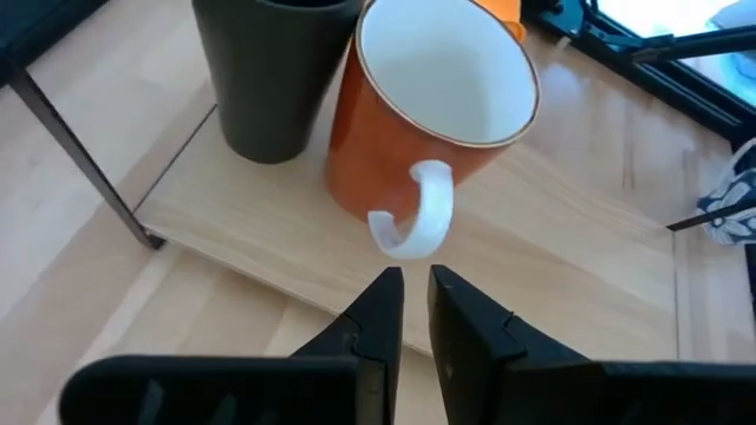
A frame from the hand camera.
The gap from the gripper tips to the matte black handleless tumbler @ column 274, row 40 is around 111 millimetres.
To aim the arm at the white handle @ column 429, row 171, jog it 10 millimetres right and 17 millimetres up.
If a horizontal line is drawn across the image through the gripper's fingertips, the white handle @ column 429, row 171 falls above it.
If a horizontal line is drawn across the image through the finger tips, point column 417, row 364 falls below it.
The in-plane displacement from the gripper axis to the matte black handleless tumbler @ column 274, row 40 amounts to 53 millimetres left and 69 millimetres up.
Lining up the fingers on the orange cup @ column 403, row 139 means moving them 1 millimetre left and 30 millimetres up.
